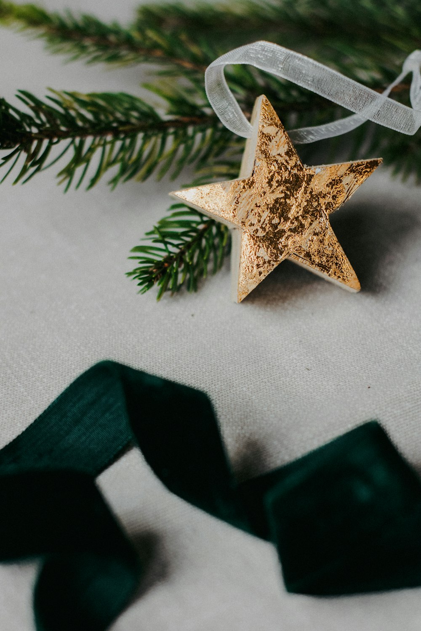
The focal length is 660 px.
(1) What is the distance between the camera and the gold star ornament @ (x=279, y=208) (cm)? Tell me briefly.
Solution: Maybe 20.9 centimetres.
(2) Is it pixel (x=34, y=266) or pixel (x=0, y=476) that's farther from the camera? Tell me briefly.
Solution: Pixel (x=34, y=266).
(3) Does the small fir sprig @ (x=180, y=252) sit beyond the 40 centimetres mark from the camera?
Solution: No.
(4) Could you tell me how far apart the gold star ornament @ (x=279, y=208) and the small fir sprig @ (x=180, y=252) really are (cm)? Tell me briefly.
Solution: It's about 3.5 centimetres.
(5) From the camera, how far is pixel (x=354, y=98) (cm)? Tell me briefly.
Solution: Pixel (x=354, y=98) sits about 20.7 centimetres away.
(6) Say the depth of pixel (x=329, y=355). Answer in cm. Tell me briefly.
Solution: It's about 21.7 centimetres away.
(7) How far is it from pixel (x=329, y=355) over to pixel (x=354, y=98) (cm)? Tell me briefly.
Solution: Looks like 8.2 centimetres.
